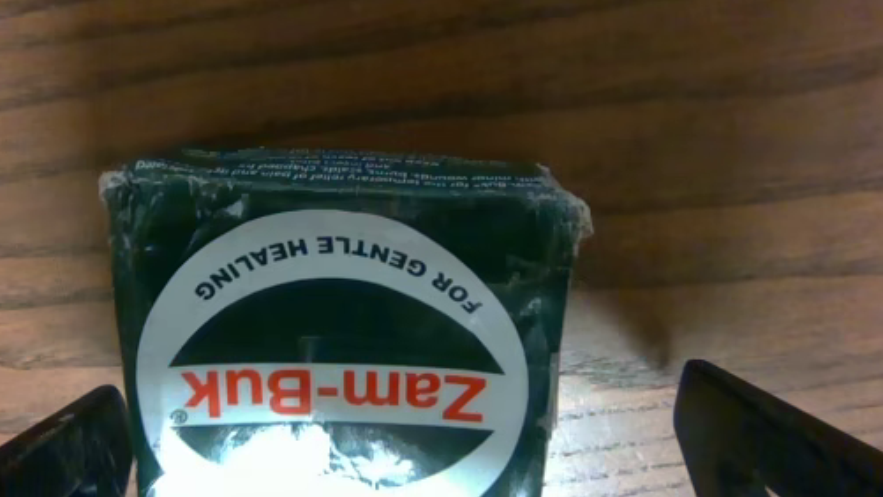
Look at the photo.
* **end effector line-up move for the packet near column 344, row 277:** 0.6 cm left and 3.2 cm up
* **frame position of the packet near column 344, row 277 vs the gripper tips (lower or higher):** higher
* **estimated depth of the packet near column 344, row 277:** 7.7 cm
